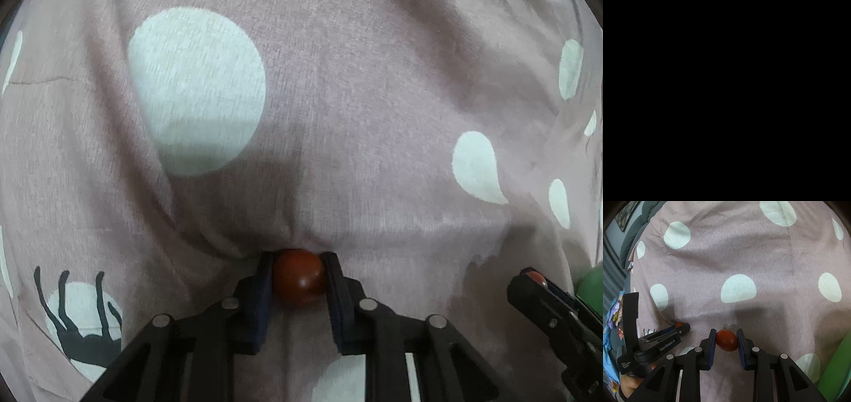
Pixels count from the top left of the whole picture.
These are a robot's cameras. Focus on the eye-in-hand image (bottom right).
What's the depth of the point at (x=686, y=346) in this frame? 17.8 cm.
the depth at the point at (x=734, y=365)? 11.8 cm.
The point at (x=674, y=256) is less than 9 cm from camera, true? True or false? False.
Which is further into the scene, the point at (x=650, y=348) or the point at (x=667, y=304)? The point at (x=667, y=304).
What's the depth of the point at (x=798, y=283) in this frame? 13.9 cm.
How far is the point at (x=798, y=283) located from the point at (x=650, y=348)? 25.6 cm.
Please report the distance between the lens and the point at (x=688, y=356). 6.7 cm.
